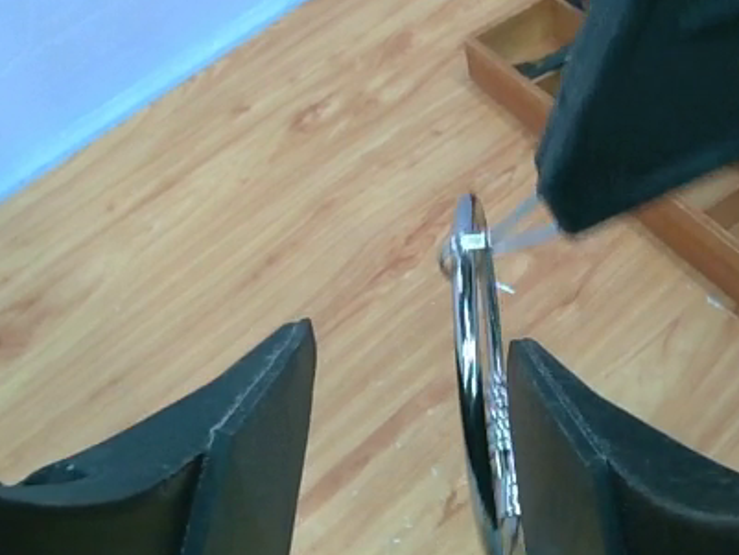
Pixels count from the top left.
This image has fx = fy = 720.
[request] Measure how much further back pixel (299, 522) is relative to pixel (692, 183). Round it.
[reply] 0.33 m.
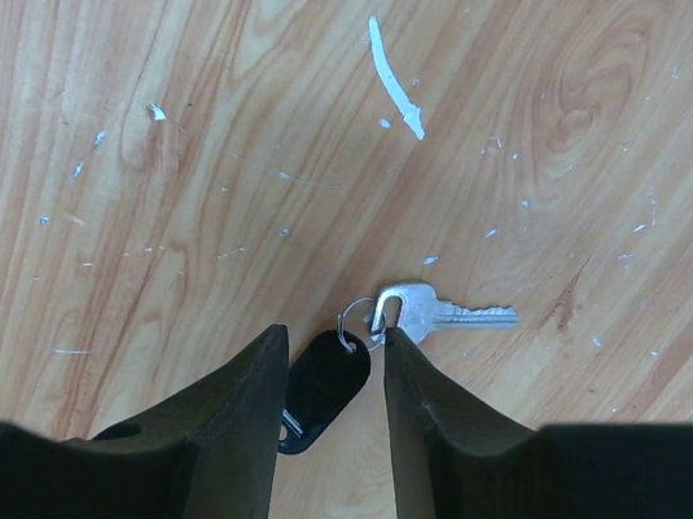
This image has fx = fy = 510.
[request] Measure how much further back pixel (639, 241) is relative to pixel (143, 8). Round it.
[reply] 0.05 m.
